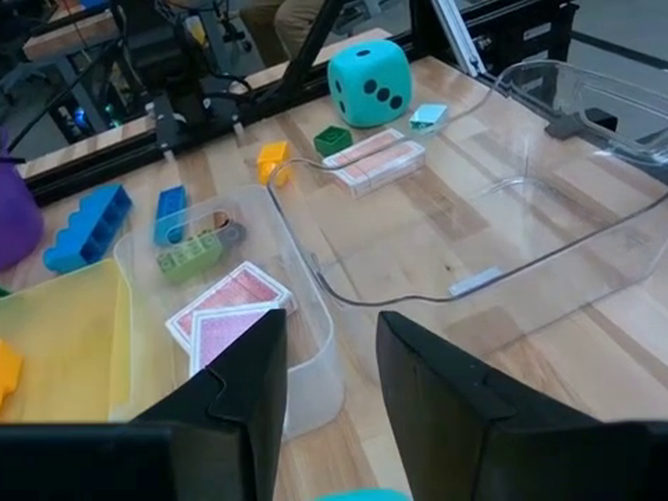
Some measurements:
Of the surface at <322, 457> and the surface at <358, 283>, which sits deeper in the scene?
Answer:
The surface at <358, 283>.
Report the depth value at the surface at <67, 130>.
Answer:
85.8 in.
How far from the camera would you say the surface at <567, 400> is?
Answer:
11.2 in.
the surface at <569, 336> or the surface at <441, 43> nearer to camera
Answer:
The surface at <569, 336>.
